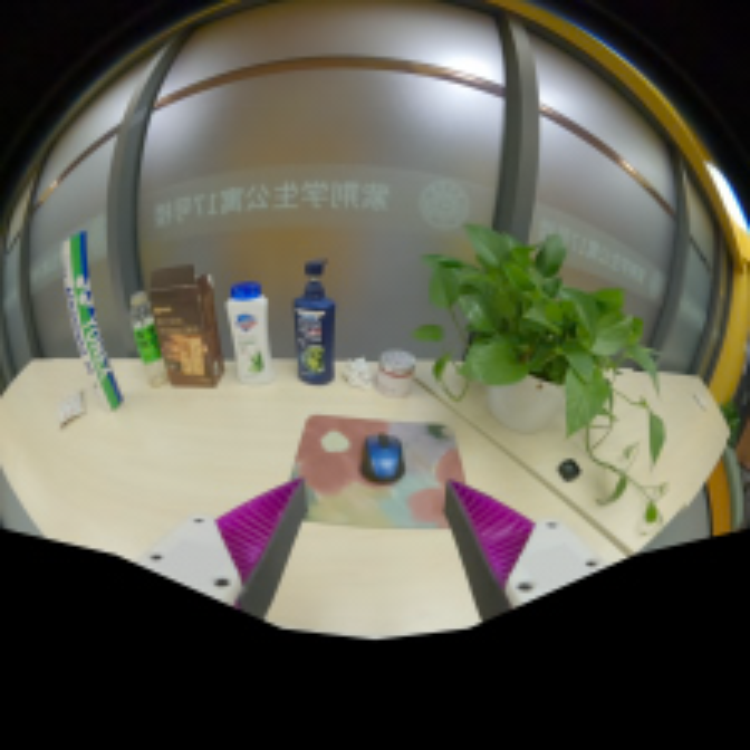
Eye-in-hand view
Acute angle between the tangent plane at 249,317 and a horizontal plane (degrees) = 89
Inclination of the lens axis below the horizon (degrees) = 34
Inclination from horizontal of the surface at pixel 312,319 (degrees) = 88
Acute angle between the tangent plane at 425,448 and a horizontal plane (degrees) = 0
